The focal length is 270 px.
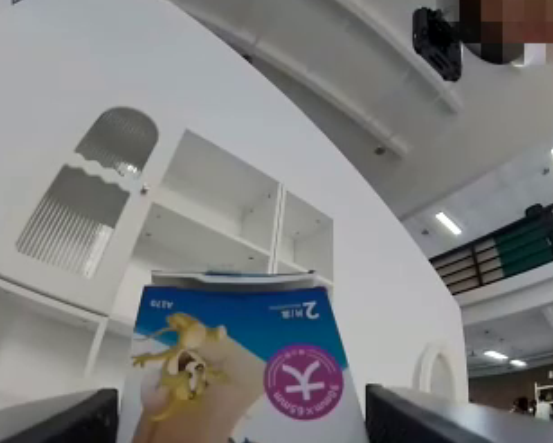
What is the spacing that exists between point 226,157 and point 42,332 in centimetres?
82.7

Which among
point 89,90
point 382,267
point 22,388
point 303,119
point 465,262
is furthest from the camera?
point 465,262

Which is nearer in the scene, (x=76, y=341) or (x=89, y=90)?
(x=76, y=341)

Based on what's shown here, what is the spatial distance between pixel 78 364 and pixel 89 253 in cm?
39.3

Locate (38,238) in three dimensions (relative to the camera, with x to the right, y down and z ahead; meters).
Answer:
(-0.504, 0.021, 0.453)

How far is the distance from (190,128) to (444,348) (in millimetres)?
2008

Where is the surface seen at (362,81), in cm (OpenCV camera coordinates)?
(165.9, -265.7, 495.3)

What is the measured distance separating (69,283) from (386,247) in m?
1.810

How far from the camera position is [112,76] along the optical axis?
3.799 ft

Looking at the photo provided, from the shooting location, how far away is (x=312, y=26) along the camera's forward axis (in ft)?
13.990

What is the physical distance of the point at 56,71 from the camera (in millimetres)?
986

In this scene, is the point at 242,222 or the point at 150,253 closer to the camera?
the point at 150,253

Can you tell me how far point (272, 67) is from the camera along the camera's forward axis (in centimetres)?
464.1

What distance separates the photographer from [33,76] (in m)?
0.904

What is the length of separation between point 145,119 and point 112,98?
0.125 meters

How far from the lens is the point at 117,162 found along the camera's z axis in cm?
65.2

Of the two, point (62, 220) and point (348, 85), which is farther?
point (348, 85)

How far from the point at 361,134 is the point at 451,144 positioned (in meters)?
1.827

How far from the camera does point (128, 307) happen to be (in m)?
0.720

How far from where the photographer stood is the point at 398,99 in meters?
5.091

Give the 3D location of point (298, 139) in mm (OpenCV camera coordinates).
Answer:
(146, -542, 1797)

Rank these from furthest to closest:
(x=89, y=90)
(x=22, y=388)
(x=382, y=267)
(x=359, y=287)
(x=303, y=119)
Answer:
(x=303, y=119)
(x=382, y=267)
(x=359, y=287)
(x=89, y=90)
(x=22, y=388)

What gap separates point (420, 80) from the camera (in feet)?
15.665
